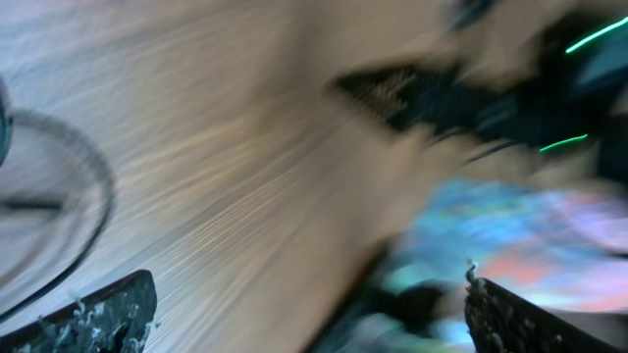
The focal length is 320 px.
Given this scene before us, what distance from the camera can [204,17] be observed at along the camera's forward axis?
11.27 inches

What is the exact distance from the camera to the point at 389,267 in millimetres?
657

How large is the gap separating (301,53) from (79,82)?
0.803 ft

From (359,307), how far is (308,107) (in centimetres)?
35.7

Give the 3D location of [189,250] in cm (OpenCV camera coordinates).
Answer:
(-12.1, 7.1, 30.6)

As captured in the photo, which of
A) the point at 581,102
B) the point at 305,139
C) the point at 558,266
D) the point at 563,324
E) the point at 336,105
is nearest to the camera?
the point at 563,324

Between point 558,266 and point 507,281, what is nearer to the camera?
point 558,266

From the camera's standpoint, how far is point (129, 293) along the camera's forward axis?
0.082 meters

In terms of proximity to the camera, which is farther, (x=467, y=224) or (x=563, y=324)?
(x=467, y=224)

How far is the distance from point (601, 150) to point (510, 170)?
725mm

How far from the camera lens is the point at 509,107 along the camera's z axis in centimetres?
26.5

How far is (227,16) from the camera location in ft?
0.998

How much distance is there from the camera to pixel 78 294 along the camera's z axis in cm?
23.6

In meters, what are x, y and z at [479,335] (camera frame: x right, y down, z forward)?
(0.046, 0.044, 0.088)

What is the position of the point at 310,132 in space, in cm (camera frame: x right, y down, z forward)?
(-0.6, -5.9, 43.0)

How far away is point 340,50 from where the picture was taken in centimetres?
45.6

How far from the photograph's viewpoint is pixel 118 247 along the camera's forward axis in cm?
25.4

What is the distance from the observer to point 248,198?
357 millimetres

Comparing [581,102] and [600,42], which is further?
[581,102]

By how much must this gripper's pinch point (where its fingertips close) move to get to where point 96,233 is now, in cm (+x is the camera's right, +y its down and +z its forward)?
(-16.5, 1.0, 14.5)

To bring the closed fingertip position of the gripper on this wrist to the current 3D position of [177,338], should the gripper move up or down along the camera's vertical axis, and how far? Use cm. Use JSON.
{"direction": "down", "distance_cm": 12.4}

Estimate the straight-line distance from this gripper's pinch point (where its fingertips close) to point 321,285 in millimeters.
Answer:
429

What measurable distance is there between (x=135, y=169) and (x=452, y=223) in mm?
1044

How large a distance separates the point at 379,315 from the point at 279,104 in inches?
14.99

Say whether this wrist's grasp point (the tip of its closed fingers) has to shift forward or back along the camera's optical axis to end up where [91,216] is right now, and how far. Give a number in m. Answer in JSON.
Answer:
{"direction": "forward", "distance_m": 0.141}

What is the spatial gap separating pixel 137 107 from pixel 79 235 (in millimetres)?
105

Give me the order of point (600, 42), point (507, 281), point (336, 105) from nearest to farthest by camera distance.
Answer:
point (600, 42) → point (336, 105) → point (507, 281)
